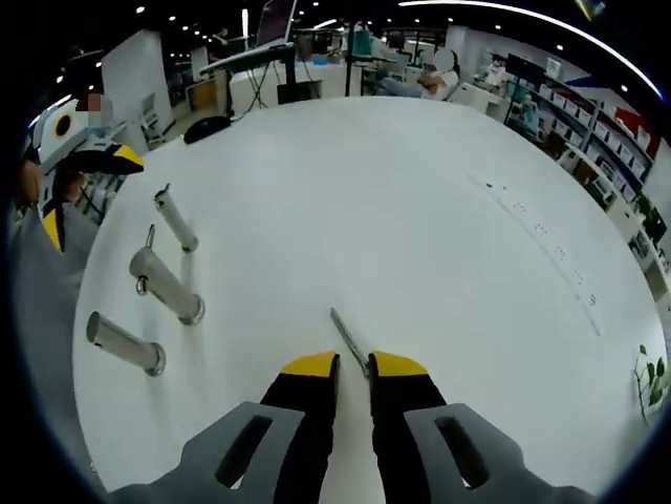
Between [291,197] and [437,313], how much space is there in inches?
6.69

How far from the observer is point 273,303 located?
5.66 inches

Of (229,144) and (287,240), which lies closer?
(287,240)

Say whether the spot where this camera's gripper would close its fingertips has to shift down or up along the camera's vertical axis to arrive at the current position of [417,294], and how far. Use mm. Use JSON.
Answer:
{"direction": "up", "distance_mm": 34}

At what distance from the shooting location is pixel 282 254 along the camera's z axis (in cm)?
17.0

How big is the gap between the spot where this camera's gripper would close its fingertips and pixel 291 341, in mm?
39

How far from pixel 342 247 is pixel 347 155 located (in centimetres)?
15.7

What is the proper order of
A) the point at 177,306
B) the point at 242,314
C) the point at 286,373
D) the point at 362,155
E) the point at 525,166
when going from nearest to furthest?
the point at 286,373, the point at 177,306, the point at 242,314, the point at 362,155, the point at 525,166

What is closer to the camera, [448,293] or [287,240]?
[448,293]

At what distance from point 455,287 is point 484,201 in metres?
0.148

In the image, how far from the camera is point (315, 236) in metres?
0.183

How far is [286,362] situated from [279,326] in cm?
2.5

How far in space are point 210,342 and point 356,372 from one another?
0.099m

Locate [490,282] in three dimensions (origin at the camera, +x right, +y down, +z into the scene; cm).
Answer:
(12.2, 2.3, 16.1)

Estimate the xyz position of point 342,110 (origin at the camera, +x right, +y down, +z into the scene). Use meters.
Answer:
(-0.010, -0.318, 0.415)

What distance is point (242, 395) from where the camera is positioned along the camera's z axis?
0.104 metres

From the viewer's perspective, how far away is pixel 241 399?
102 millimetres

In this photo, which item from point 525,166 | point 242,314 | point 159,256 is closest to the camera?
point 242,314

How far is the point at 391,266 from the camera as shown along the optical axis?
0.550 ft

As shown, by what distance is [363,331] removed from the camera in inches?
5.34

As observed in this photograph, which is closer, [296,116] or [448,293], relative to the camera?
[448,293]

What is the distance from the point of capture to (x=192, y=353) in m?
0.115

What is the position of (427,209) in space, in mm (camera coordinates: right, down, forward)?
(81, -47, 212)

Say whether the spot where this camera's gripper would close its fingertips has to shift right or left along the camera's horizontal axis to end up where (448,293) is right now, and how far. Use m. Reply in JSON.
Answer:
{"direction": "right", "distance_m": 0.072}

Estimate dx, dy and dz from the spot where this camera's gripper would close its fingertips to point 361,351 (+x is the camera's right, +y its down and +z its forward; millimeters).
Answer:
(5, -3, 2)

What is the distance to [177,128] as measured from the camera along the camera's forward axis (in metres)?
2.562

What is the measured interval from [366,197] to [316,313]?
129mm
